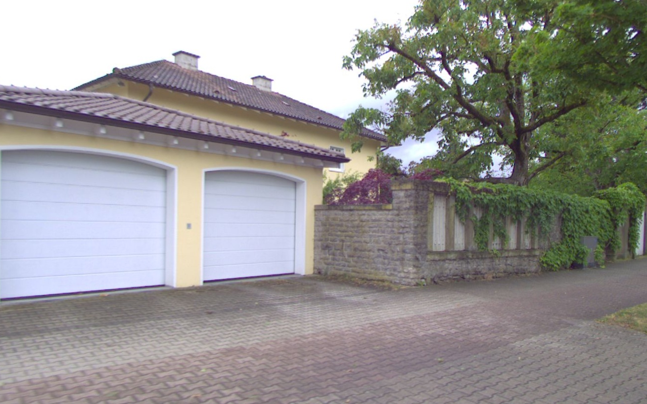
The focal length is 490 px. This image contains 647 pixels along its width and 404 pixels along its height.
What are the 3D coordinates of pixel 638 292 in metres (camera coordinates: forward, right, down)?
(9.95, 6.61, 1.83)

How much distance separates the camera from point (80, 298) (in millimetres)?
7525

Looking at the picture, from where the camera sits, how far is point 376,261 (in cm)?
1046

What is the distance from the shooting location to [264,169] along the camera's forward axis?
10.7 meters

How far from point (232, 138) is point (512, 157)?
1304cm

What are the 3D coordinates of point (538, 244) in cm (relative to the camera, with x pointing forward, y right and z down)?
(1325, 592, 112)

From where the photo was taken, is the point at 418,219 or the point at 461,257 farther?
the point at 461,257

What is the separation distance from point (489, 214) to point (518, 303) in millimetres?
3637

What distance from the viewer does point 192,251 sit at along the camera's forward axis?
9333 millimetres

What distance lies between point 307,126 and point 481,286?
16490 mm

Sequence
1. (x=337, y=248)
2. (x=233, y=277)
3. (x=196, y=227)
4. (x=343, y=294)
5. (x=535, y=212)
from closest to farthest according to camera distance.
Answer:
(x=343, y=294), (x=196, y=227), (x=233, y=277), (x=337, y=248), (x=535, y=212)

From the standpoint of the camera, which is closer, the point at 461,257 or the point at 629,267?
the point at 461,257

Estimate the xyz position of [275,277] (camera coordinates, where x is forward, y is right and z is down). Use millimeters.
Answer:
(10663, -1044, 1583)

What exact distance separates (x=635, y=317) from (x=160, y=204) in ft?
27.2

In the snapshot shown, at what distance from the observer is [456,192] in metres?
10.7

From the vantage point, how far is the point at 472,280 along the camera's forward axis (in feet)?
35.7

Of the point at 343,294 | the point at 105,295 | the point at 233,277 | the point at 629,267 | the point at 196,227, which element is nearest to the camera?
the point at 105,295

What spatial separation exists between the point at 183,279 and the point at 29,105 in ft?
12.2

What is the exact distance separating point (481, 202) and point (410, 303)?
4.33 meters

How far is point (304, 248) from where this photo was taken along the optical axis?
11527mm

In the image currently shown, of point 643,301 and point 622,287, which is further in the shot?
point 622,287

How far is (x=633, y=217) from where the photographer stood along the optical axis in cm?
1926

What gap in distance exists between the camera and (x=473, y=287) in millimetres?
9851
